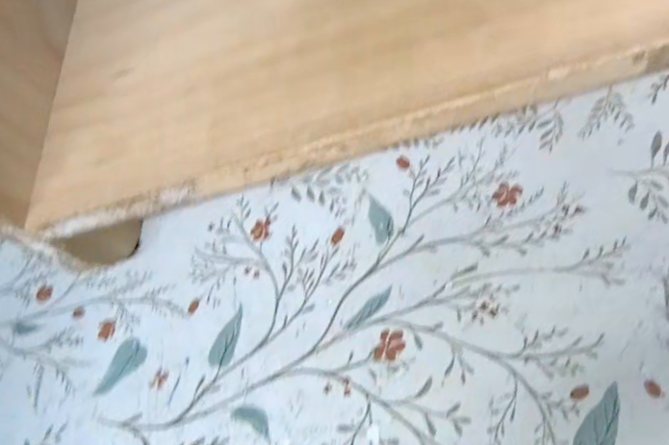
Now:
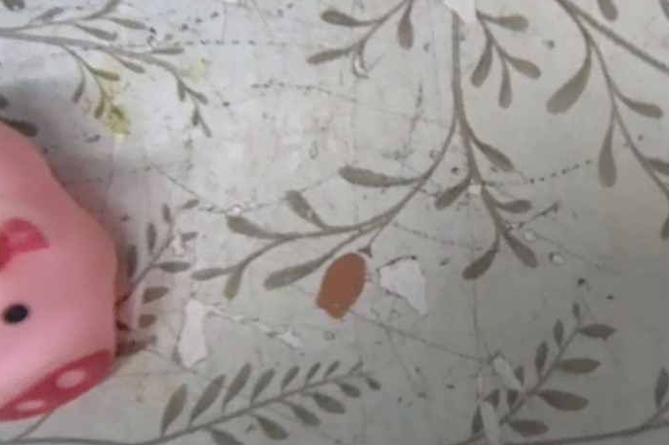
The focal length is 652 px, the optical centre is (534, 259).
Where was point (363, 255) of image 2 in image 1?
out of view
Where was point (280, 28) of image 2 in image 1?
out of view
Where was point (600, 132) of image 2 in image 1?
out of view
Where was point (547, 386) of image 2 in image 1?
out of view
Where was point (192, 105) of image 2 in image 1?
out of view
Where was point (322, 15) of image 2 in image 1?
out of view
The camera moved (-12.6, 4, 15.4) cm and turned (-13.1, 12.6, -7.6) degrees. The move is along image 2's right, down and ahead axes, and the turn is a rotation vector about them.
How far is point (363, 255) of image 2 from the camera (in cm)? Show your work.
Match in image 1: out of view, so can't triangulate
Depth by eye: about 11.4 cm
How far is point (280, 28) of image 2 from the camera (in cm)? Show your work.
Match in image 1: out of view, so can't triangulate
Depth by eye: about 12.2 cm
